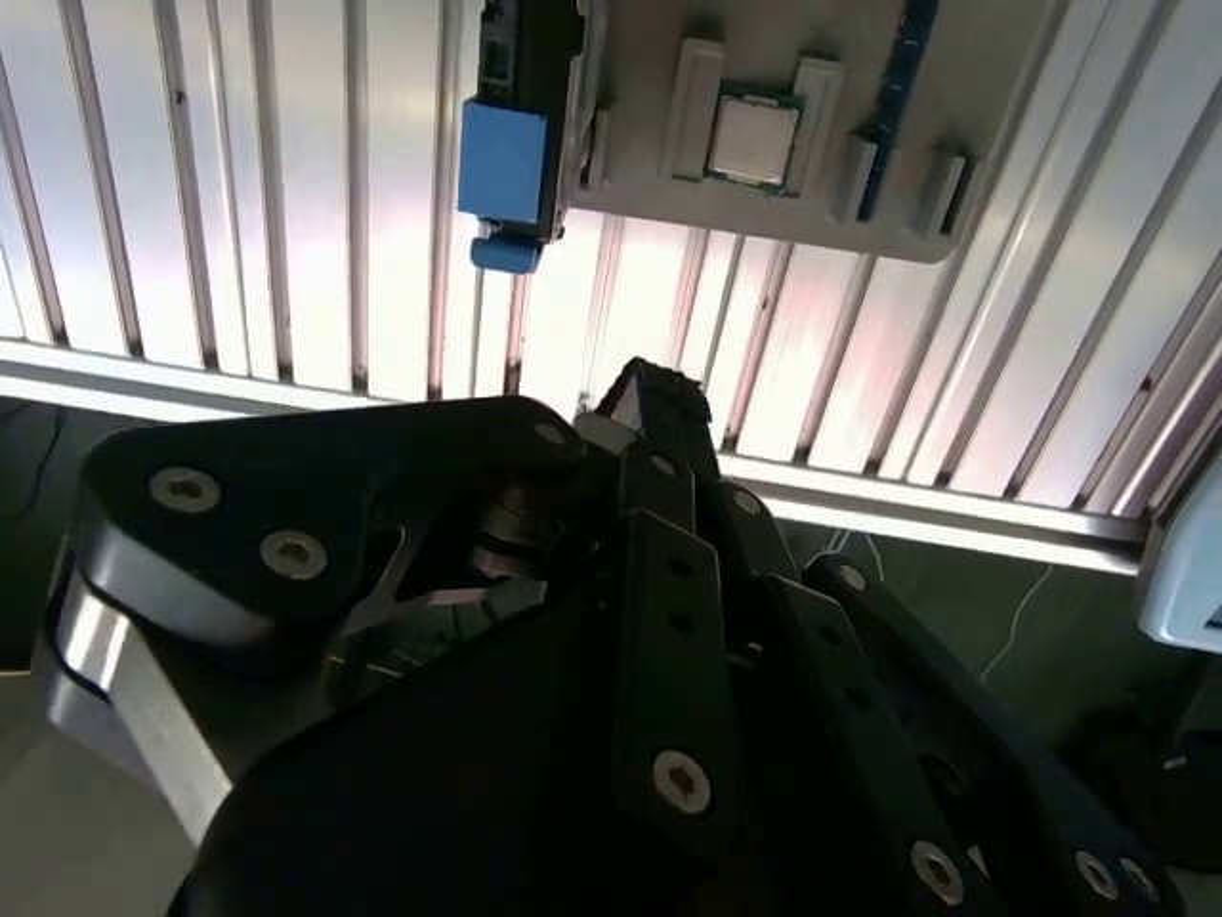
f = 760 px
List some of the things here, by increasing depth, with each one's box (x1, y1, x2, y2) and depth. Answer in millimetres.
1. blue and black device: [458, 0, 586, 273]; 185 mm
2. light blue plastic object: [458, 99, 548, 224]; 185 mm
3. light blue plastic object: [470, 235, 542, 275]; 194 mm
4. light blue plastic object: [1140, 457, 1222, 653]; 397 mm

